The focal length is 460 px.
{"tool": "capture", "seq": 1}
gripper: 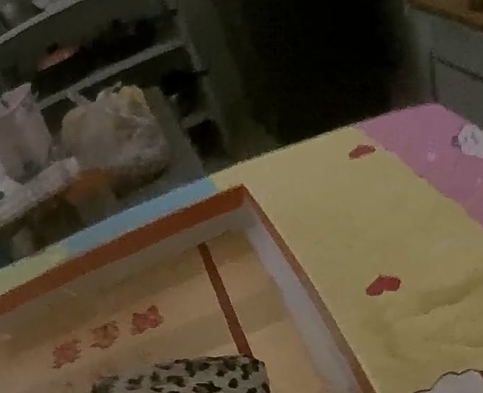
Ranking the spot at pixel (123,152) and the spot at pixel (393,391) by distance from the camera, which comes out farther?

The spot at pixel (123,152)

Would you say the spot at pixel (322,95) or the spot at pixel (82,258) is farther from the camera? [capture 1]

The spot at pixel (322,95)

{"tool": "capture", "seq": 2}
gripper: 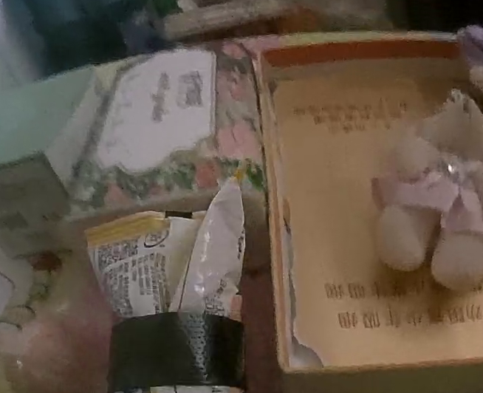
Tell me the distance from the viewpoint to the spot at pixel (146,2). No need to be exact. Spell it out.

Ninety-one centimetres

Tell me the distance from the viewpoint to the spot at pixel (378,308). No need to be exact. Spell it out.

Eighteen centimetres

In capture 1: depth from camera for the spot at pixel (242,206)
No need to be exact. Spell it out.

Twenty-nine centimetres

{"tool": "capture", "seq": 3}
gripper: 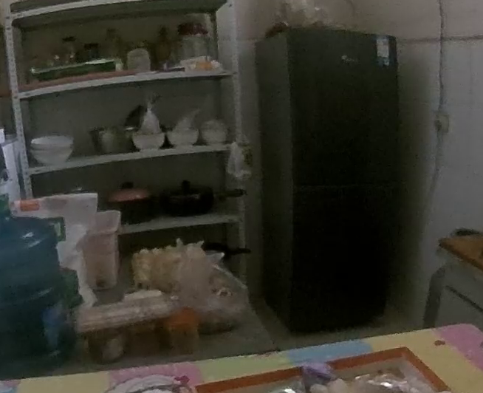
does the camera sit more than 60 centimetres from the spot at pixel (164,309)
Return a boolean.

True

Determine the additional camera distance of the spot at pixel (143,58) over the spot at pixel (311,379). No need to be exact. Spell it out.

One hundred sixty-seven centimetres

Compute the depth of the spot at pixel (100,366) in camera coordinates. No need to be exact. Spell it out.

One hundred six centimetres

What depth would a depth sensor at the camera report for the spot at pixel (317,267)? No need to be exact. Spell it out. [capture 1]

Twenty-six centimetres

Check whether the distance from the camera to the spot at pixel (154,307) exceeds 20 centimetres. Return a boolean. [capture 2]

False

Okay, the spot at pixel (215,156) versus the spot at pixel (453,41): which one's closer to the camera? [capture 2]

The spot at pixel (215,156)

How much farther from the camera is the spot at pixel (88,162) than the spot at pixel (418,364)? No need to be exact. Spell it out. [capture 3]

One hundred forty-two centimetres

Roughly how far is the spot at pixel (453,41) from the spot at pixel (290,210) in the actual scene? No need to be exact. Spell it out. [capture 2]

Eighteen centimetres

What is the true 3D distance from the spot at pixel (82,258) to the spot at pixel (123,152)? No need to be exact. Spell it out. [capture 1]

Seventy-two centimetres

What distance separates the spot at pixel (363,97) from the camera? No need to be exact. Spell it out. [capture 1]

One hundred ninety centimetres

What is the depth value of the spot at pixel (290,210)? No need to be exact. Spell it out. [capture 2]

Twenty-three centimetres

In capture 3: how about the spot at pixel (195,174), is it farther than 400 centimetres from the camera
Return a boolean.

False

